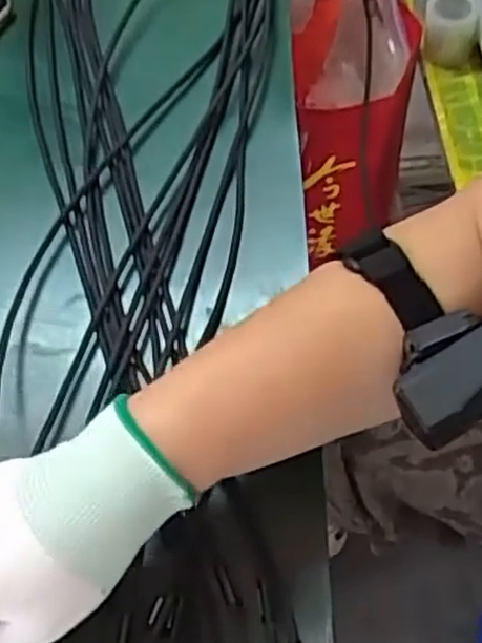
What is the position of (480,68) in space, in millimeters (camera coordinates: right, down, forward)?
(234, -244, 771)

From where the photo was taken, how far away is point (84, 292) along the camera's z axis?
0.470m

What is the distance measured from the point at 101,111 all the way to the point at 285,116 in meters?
0.119

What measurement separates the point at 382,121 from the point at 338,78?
16.1 centimetres

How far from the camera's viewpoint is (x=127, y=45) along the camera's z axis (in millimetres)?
562

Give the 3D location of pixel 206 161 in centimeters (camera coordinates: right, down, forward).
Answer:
(-1.9, -9.6, 50.0)

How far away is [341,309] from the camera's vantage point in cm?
34.7

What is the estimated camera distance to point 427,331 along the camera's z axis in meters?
0.342

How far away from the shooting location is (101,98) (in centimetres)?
54.2

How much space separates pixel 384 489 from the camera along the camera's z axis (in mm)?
450

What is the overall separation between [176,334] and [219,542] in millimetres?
122

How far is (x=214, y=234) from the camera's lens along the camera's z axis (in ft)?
1.558

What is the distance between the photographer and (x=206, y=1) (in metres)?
0.592

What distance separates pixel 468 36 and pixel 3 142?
0.449 meters

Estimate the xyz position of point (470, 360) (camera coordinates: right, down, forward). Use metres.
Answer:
(0.099, 0.017, 0.329)

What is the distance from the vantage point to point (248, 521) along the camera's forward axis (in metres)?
0.377
